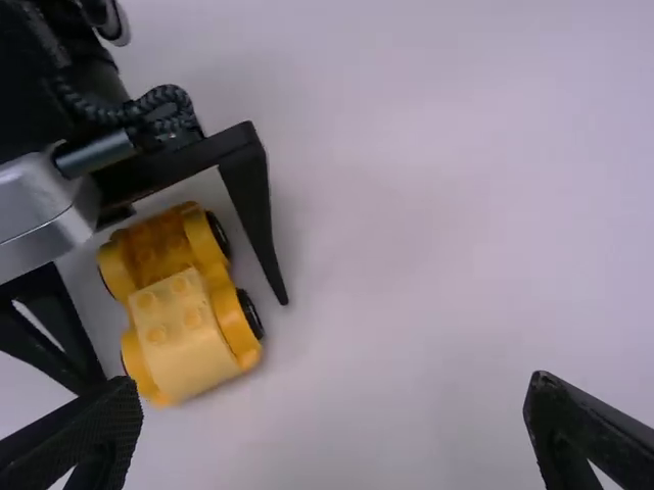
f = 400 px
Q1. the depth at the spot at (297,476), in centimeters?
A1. About 17.9 centimeters

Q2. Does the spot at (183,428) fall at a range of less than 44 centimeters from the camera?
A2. Yes

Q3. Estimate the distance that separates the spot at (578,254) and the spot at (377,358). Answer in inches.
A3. About 4.8 inches

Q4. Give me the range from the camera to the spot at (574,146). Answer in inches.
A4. About 9.4 inches

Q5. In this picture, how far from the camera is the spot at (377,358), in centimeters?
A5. About 19.7 centimeters

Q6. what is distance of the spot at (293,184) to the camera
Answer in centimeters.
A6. About 23.8 centimeters

